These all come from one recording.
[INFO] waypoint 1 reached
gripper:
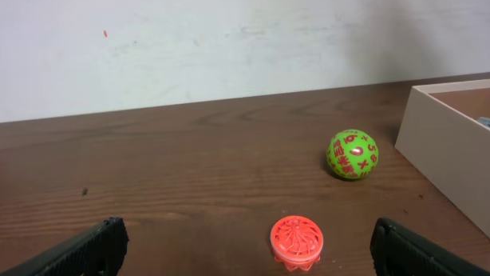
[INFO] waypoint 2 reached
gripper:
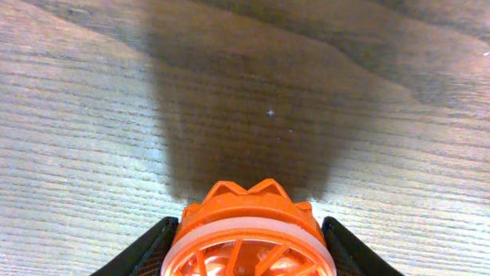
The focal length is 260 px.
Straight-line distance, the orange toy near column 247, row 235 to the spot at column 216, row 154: 3.7 cm.
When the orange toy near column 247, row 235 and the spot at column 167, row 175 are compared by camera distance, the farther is the spot at column 167, row 175.
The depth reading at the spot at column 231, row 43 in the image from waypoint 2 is 8.3 cm.
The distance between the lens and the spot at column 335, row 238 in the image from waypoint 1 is 28.0 cm.
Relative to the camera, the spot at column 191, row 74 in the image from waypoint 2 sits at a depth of 8.7 cm.
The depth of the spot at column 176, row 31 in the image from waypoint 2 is 8.1 cm.
